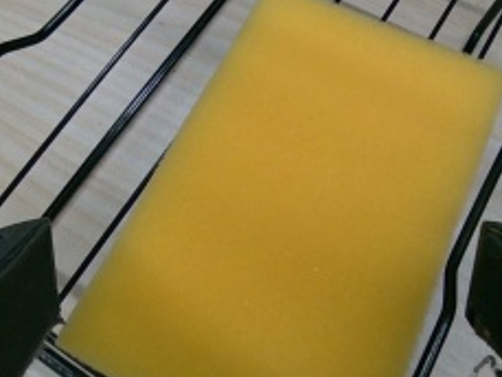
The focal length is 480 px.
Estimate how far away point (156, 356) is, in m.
0.101
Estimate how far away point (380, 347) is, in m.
0.100
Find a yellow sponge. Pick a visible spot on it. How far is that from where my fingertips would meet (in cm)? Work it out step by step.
Where the fingertips would meet: at (256, 237), depth ≈ 11.2 cm
Yellow sponge: at (248, 312), depth ≈ 10.3 cm
Ahead = object depth - fingertip depth = 10.3 - 11.2 = -0.9 cm
Right of the fingertips ≈ -0.2 cm
Down from the fingertips ≈ 1.5 cm
Distance = √(ahead² + right² + down²) = √((-0.9)² + (-0.2)² + 1.5²) = 1.8 cm
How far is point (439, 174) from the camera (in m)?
0.113
